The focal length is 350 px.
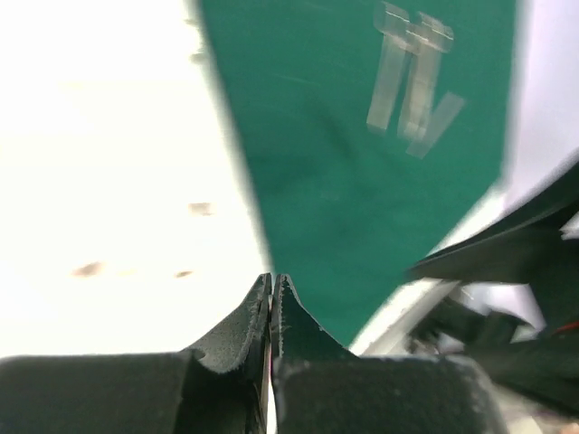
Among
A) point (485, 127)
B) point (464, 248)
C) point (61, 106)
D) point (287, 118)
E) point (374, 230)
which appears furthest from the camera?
point (485, 127)

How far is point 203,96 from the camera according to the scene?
0.785 feet

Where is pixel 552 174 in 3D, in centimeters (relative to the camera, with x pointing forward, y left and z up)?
(66.6, -49.1, 8.8)

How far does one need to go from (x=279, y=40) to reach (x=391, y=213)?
0.819ft

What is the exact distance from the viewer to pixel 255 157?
0.277 m

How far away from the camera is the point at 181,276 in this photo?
0.265m

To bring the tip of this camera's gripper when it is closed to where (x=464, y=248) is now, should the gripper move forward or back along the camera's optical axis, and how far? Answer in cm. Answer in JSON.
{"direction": "forward", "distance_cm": 6.7}

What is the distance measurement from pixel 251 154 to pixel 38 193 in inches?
5.50

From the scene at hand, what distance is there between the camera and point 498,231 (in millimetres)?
209

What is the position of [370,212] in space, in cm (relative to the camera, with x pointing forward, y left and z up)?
(40.4, -8.6, 0.9)

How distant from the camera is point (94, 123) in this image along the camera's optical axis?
0.200 meters

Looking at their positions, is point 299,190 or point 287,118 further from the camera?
point 299,190

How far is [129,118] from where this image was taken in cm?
21.2

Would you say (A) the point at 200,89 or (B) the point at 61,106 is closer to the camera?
(B) the point at 61,106

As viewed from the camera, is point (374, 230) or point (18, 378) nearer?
point (18, 378)

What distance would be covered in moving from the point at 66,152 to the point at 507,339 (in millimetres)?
613

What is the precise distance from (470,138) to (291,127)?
36.0cm

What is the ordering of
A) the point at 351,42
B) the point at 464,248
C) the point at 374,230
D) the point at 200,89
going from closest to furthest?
1. the point at 464,248
2. the point at 200,89
3. the point at 351,42
4. the point at 374,230

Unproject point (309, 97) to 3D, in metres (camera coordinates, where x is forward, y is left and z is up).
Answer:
(0.298, -0.012, 0.104)

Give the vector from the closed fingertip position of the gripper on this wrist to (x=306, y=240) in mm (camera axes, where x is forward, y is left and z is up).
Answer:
(195, -19, 5)

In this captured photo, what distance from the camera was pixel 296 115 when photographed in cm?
29.3

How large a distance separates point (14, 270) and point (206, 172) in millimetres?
128

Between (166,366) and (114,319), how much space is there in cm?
24.1

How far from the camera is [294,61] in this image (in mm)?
278

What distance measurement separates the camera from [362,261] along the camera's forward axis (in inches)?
16.52

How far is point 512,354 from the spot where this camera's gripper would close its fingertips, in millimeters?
134

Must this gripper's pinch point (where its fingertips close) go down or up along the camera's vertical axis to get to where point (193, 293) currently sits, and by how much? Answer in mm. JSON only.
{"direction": "down", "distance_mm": 33}
